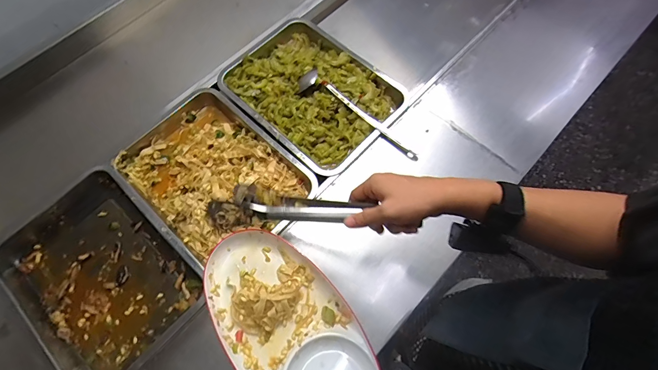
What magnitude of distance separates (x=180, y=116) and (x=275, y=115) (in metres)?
0.209

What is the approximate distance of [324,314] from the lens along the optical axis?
54.5 centimetres

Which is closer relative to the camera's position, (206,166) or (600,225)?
(600,225)

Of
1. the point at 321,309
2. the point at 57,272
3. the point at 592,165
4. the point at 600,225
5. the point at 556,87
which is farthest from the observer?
the point at 592,165

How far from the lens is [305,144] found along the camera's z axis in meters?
0.704

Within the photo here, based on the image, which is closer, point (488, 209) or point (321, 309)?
point (488, 209)

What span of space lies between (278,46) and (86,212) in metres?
0.537

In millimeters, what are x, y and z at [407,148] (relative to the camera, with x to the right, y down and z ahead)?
(154, -71, 677)

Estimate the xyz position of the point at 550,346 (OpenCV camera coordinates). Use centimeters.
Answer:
(18.0, 13.1, 28.2)

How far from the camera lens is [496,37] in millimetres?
842

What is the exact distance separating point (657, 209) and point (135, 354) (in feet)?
2.409

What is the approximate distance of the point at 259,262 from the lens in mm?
586

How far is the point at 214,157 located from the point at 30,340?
1.382 feet

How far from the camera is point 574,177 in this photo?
1601 mm

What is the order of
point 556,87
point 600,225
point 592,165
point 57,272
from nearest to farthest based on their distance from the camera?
1. point 600,225
2. point 57,272
3. point 556,87
4. point 592,165

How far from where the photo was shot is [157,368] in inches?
21.47

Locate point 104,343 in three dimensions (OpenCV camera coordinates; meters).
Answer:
(-0.384, 0.271, 0.594)

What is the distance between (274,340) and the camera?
53.8cm

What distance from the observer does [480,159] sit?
2.203 feet

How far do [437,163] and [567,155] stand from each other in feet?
4.802

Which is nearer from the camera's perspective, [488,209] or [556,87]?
[488,209]

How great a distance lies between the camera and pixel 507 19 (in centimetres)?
85.7

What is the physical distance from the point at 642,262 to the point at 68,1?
1869mm
